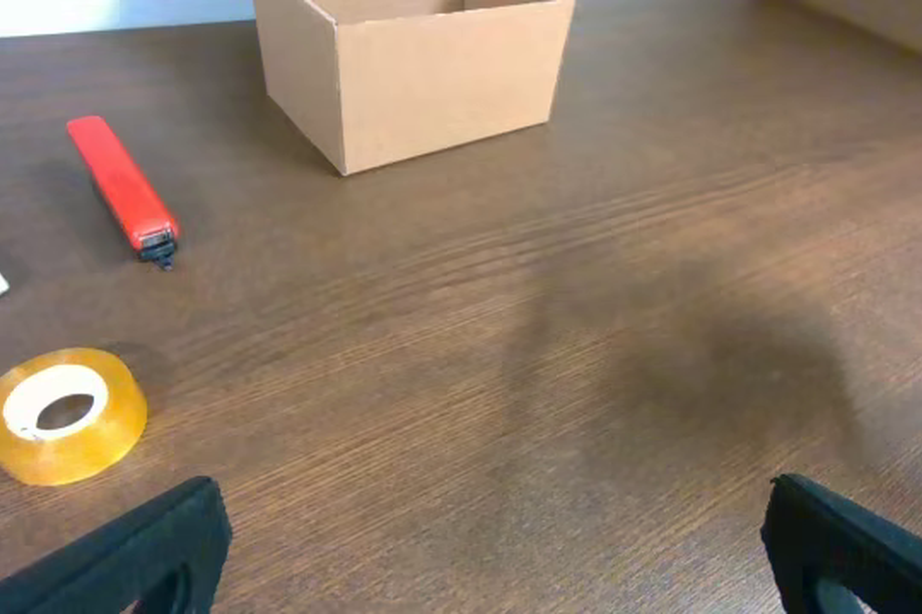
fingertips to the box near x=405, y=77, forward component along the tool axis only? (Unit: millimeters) Around 317 mm to go.
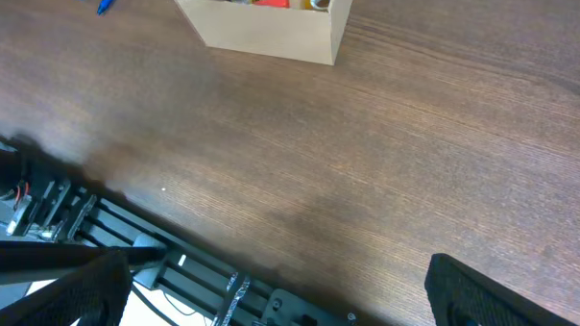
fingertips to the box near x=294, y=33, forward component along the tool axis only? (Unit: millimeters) Around 310 mm to go.
